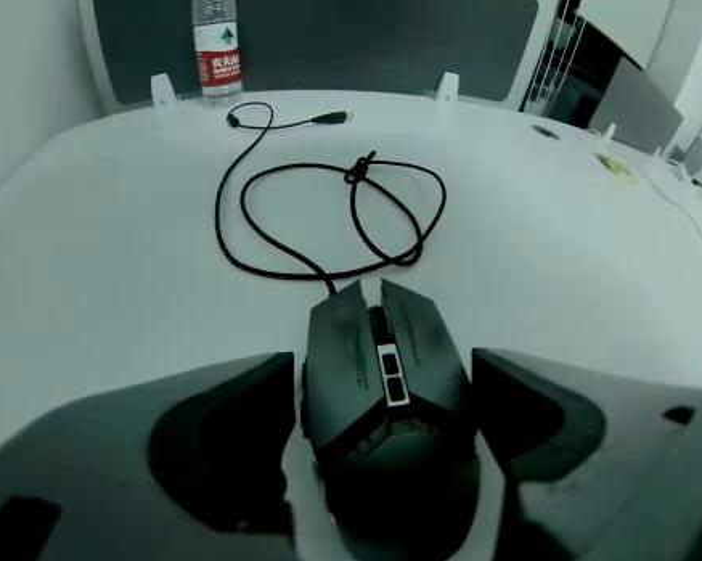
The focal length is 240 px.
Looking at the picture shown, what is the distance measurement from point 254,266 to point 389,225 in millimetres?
98

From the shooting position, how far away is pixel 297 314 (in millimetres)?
137

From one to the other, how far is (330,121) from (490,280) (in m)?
0.259

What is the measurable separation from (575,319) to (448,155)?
21.4cm

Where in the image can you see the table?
[79,286]

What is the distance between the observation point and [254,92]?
0.331m

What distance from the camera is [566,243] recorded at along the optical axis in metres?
0.170

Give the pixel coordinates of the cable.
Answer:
[336,212]

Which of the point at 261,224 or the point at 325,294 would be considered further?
the point at 261,224

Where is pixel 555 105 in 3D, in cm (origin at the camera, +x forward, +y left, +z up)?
(61.1, -84.8, 70.4)

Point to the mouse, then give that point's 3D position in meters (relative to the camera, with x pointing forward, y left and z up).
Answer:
(386, 438), at (0.083, -0.011, -0.058)

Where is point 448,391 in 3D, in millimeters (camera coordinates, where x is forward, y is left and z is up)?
(88, -36, -44)

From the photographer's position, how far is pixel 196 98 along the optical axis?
315mm

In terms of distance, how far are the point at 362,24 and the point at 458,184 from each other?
1.056 ft

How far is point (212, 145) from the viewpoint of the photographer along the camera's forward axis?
9.01 inches

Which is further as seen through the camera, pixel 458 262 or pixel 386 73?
pixel 386 73

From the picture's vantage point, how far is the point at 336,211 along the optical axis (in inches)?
7.07

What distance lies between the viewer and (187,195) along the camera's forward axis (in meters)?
0.184

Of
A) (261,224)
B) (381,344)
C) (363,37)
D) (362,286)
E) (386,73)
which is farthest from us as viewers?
(386,73)

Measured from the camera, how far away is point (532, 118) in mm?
380
